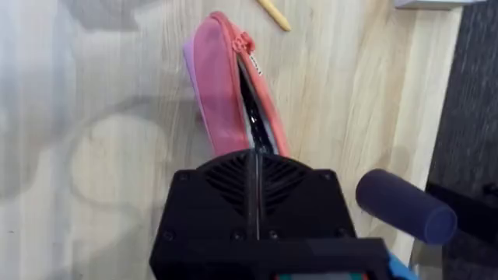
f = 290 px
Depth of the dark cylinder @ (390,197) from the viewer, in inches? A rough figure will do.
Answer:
About 16 in from the camera.
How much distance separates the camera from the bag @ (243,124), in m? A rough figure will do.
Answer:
I'd estimate 0.30 m.
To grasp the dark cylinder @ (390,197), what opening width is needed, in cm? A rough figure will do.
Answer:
That'd be about 6 cm.
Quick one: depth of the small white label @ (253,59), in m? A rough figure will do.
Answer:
The depth is 0.29 m.
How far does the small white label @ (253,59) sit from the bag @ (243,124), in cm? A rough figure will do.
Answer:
It comes to 7 cm.
